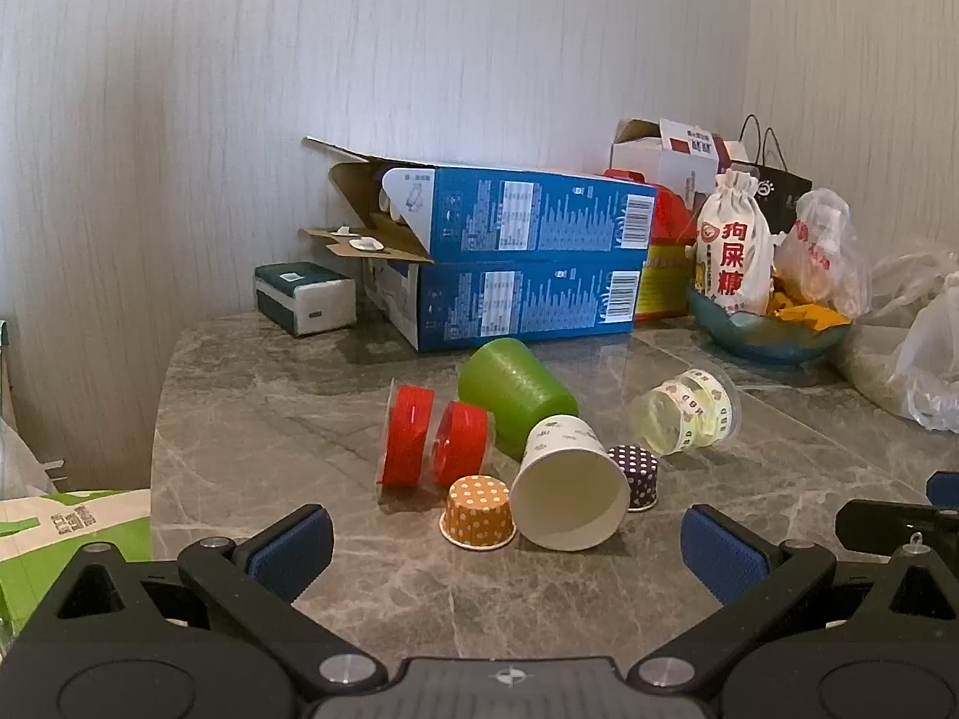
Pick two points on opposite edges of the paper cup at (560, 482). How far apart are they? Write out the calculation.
Physical size: about 6.8 cm
Edges: (520, 469), (627, 504)
Size in pixels = sqrt((627 - 520)^2 + (504 - 469)^2) = 113 px
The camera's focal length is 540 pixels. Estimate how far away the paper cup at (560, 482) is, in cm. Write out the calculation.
Depth = focal length * physical size / size in pixels = 540 * 6.8 / 113 = 32.5 cm
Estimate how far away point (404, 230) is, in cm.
58.1
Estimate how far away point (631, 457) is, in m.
0.373
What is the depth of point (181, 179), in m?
0.605
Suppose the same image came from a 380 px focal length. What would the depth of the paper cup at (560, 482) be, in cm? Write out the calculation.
Depth = focal length * physical size / size in pixels = 380 * 6.8 / 113 = 22.9 cm
